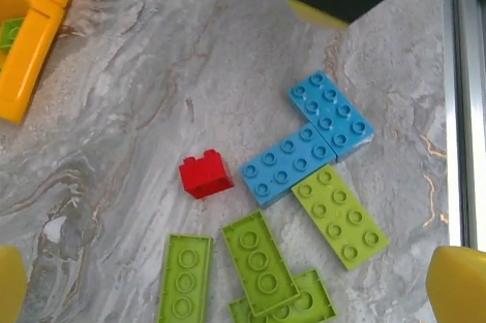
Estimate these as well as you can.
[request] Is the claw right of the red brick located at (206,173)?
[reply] yes
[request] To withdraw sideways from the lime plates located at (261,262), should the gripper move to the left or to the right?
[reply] left
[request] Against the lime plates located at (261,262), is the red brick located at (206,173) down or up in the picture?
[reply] up
